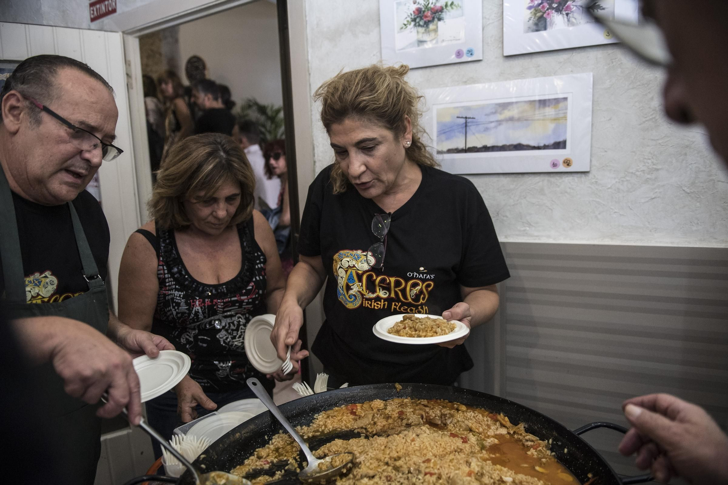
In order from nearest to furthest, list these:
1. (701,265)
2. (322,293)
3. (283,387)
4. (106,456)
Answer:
(701,265) → (322,293) → (106,456) → (283,387)

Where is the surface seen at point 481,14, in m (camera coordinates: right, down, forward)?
(0.51, -1.00, 1.98)

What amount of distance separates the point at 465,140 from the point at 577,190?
1.76 feet

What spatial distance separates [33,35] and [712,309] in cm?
396

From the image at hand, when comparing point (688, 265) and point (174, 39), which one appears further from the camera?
point (174, 39)

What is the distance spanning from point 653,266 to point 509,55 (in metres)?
1.05

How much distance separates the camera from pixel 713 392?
69.8 inches

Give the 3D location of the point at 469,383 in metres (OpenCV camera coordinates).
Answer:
(0.52, 0.70, 2.24)

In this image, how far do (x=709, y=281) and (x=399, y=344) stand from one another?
3.97 feet

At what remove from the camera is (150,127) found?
4.84 m

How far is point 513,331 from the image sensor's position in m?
2.12

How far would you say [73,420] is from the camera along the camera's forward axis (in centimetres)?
169

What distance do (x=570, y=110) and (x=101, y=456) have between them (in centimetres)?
351

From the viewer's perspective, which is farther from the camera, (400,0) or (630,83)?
(400,0)

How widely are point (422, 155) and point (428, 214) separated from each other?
29cm

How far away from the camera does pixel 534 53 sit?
6.30ft

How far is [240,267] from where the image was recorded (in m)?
2.11

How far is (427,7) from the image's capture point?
2.11m

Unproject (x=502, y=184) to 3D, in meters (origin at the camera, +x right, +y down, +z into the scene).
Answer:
(0.63, -0.27, 2.08)

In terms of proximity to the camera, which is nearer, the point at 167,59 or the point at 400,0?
the point at 400,0

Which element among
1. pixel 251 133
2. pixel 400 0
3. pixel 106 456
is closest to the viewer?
pixel 400 0

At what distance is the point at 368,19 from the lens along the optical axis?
2.28 m

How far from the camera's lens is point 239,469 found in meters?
1.35
